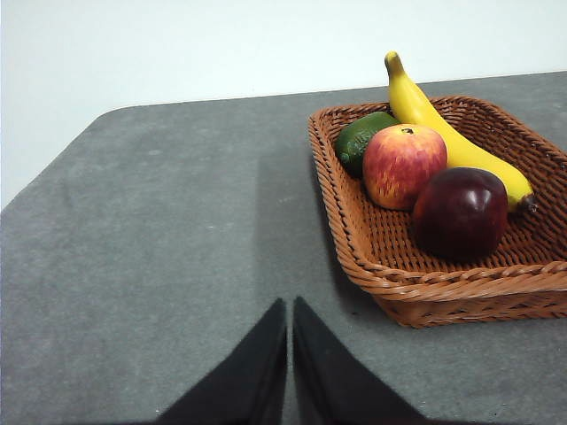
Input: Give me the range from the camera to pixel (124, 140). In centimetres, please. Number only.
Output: 57.2
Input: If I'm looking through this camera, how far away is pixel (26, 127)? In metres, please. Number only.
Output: 0.701
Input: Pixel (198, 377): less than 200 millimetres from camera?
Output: No.
